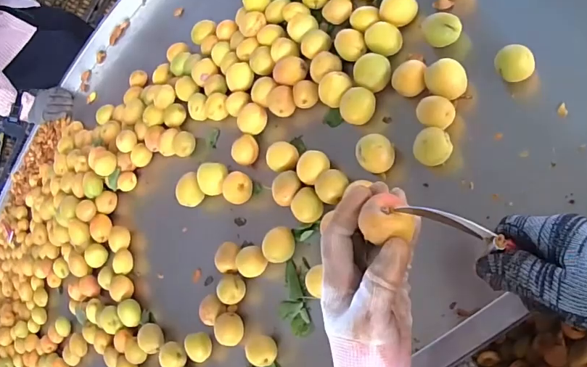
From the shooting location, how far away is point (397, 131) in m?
0.505

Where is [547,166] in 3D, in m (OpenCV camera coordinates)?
(0.244, -0.022, 0.384)

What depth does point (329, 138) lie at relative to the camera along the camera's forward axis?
1.811ft

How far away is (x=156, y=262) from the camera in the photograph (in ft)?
2.375

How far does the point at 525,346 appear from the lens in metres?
0.637

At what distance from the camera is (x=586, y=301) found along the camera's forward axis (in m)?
0.200

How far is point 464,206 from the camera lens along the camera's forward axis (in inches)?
16.67

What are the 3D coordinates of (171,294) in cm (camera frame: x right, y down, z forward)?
(-20.1, 16.9, 68.6)

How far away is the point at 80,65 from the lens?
3.491ft

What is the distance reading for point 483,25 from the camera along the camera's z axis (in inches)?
18.93

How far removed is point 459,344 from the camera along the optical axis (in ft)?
1.197
